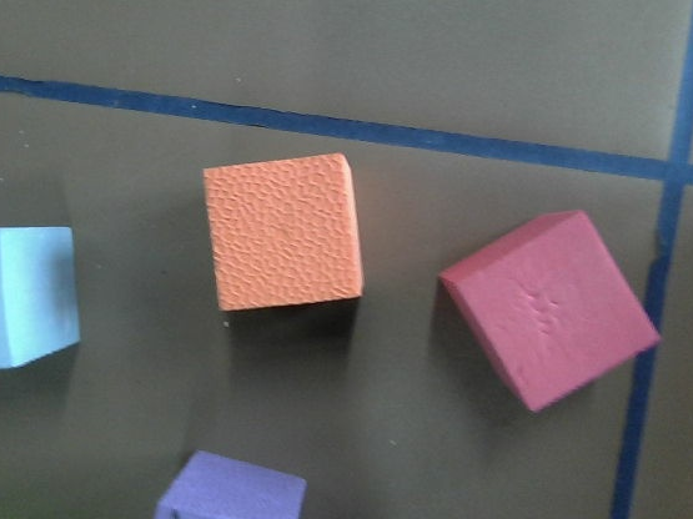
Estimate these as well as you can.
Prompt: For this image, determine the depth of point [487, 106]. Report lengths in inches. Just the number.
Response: 10.7

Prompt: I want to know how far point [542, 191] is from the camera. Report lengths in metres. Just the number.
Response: 0.270

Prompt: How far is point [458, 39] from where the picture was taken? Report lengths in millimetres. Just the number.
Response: 272

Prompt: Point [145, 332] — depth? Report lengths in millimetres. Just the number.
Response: 289

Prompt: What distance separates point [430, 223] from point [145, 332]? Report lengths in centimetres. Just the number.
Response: 15.2

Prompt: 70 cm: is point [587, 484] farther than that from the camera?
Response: nope

